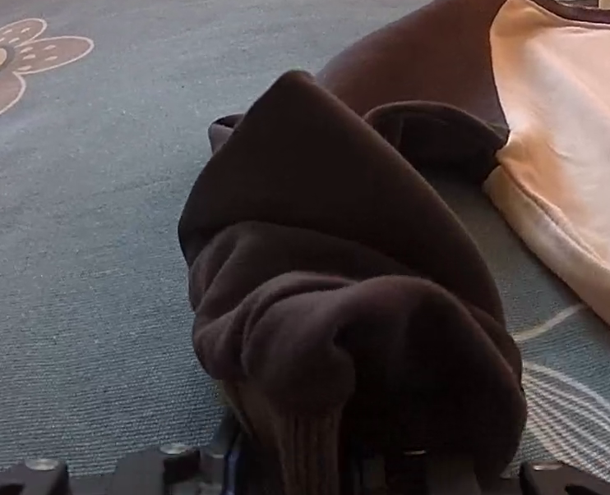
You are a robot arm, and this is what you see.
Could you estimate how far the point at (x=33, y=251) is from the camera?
227 mm.
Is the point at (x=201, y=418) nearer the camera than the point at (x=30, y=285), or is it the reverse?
Pretty sure it's the point at (x=201, y=418).
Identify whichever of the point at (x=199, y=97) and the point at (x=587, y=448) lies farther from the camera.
Farther: the point at (x=199, y=97)
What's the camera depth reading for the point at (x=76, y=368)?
185 mm or so.
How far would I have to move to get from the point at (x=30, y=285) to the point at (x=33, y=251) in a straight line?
Best guess: 20 mm.
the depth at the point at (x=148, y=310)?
Its depth is about 204 mm.
